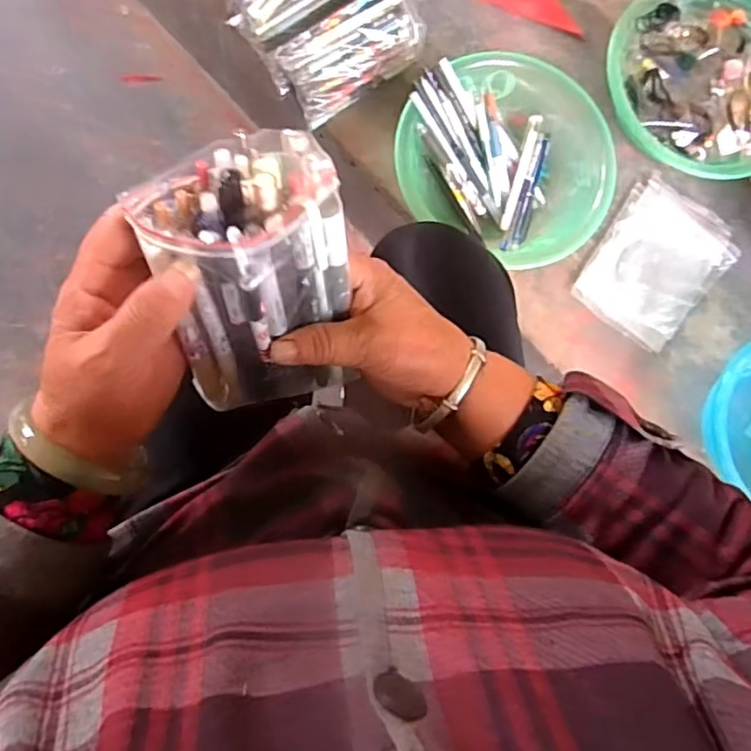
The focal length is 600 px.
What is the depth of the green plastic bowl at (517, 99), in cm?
67.5
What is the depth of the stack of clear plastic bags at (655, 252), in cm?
71.2
